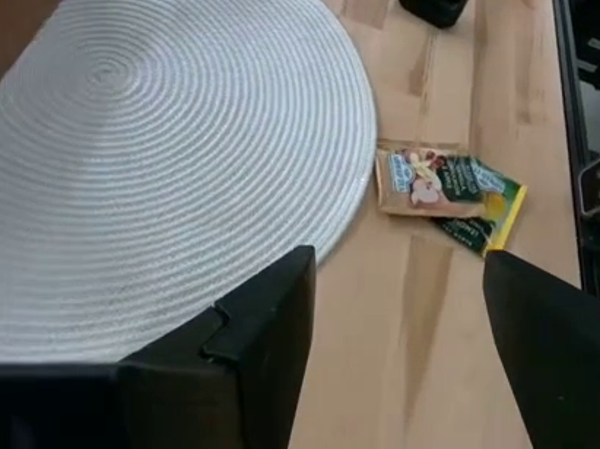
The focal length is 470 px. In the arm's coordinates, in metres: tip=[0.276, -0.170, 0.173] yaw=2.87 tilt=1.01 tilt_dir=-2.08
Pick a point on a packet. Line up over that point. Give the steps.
Packet: at (427, 180)
Spot straight below the gripper: (271, 406)
Offset right in the image ≈ 0.088 m
Offset up in the image ≈ 0.149 m
Image right, in the arm's axes = (cos(yaw), sin(yaw)) = (cos(2.87), sin(2.87)) = (-0.963, 0.268)
Image up, in the arm's axes = (-sin(yaw), cos(yaw)) = (-0.268, -0.963)
Move = offset right * image right + offset up * image up = 0.088 * (-0.963, 0.268) + 0.149 * (-0.268, -0.963) = (-0.125, -0.120) m
Target = tip + move = (0.276, -0.170) + (-0.125, -0.120) = (0.151, -0.290) m
Length of the move = sqrt((-0.125)^2 + (-0.120)^2) = 0.173 m
Lined up before moving (within 0.02 m)? 0.173 >= 0.02, so no
